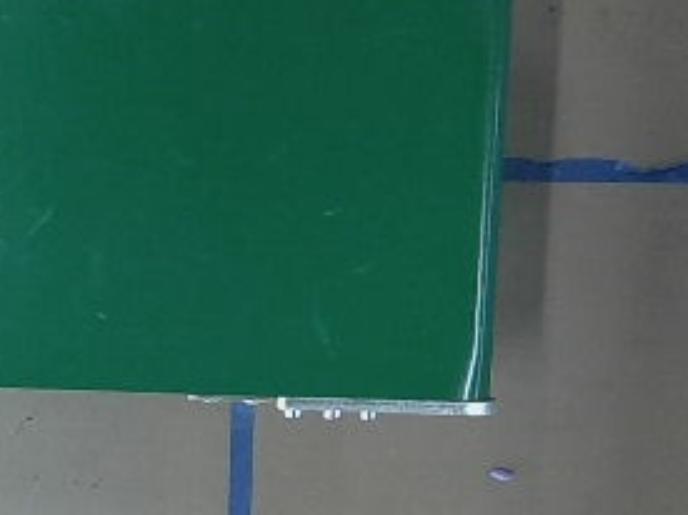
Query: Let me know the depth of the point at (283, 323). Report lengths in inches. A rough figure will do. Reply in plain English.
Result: Relative to the camera, the point at (283, 323) sits at a depth of 17 in.
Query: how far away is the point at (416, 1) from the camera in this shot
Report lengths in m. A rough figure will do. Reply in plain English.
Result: The distance from the camera to the point at (416, 1) is 0.42 m.
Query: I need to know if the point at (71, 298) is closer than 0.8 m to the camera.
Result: yes
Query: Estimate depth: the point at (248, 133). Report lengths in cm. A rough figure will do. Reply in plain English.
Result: From the lens, the point at (248, 133) is about 42 cm away.
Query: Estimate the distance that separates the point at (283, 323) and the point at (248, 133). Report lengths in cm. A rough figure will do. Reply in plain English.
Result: In the real scene, the point at (283, 323) and the point at (248, 133) are separated by 7 cm, point to point.
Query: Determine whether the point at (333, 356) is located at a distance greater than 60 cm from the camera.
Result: no
